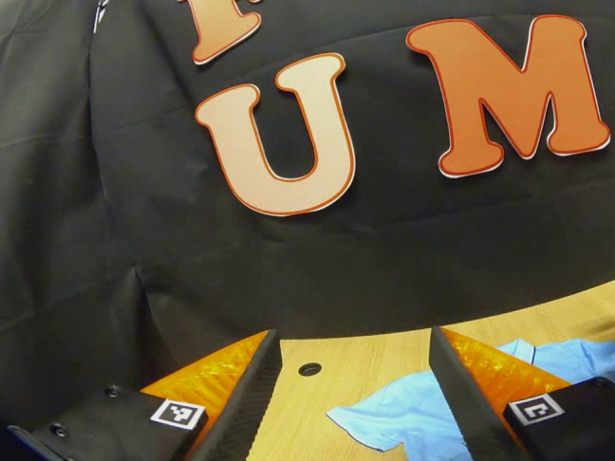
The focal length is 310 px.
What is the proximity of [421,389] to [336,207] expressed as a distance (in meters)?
0.425

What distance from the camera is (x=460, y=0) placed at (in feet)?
1.124

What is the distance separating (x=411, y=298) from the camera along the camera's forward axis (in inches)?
24.23

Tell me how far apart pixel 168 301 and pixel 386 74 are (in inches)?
31.71

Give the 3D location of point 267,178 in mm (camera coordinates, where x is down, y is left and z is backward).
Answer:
(-117, 83, -603)

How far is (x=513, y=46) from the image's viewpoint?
0.343 metres

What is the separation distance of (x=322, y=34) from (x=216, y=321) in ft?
2.638

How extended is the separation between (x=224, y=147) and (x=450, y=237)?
511 millimetres

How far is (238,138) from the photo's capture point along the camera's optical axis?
23.46 inches

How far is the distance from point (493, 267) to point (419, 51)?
19.81 inches

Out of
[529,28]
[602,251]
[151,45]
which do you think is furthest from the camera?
[151,45]

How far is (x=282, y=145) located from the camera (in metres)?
0.570

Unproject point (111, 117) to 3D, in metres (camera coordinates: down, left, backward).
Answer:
(-0.342, 0.572, -0.672)

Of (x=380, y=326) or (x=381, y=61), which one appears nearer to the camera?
(x=381, y=61)

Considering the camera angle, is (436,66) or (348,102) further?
(348,102)

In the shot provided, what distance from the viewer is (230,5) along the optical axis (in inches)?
19.29

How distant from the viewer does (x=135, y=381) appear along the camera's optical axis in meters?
0.625

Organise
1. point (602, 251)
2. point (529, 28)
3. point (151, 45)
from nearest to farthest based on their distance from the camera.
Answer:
1. point (529, 28)
2. point (602, 251)
3. point (151, 45)

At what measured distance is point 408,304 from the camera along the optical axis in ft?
2.049

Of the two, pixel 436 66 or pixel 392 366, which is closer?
pixel 436 66

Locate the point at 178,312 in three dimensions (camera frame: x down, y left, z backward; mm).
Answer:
(259, 361, -763)

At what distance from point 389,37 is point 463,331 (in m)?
0.699

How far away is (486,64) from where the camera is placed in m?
0.377
